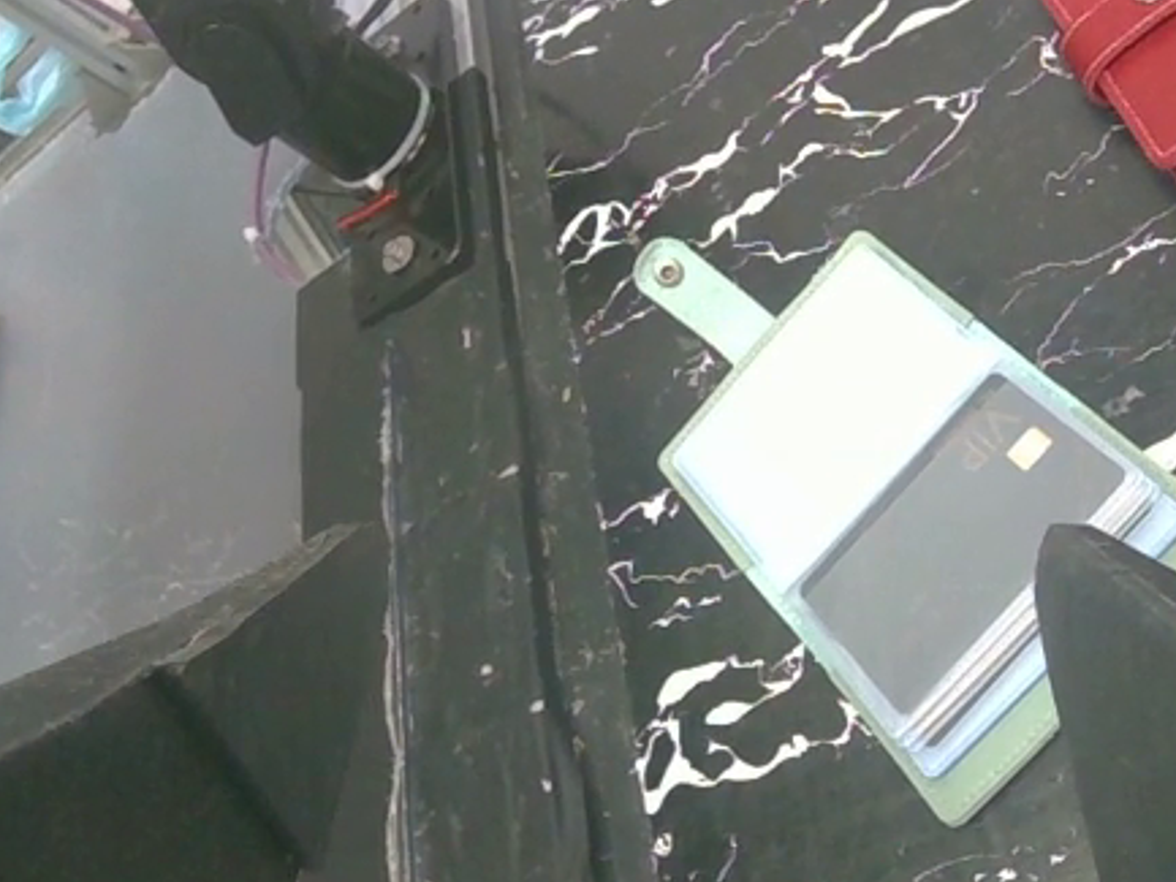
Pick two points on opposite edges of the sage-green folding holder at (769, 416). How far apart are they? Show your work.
Actual size ≈ 10.3 cm
Edges: (757, 590), (1001, 339)
Size in the image = √((1001 − 757)² + (590 − 339)²) = 350 px
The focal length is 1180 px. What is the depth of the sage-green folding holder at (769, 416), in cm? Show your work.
Depth = focal length × actual size ÷ size in the image = 1180 × 10.3 ÷ 350 = 34.7 cm
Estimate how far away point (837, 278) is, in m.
0.374
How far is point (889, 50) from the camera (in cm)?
42.4
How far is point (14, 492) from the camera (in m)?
0.688
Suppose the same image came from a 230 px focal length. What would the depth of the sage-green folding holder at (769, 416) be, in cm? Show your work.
Depth = focal length × actual size ÷ size in the image = 230 × 10.3 ÷ 350 = 6.8 cm
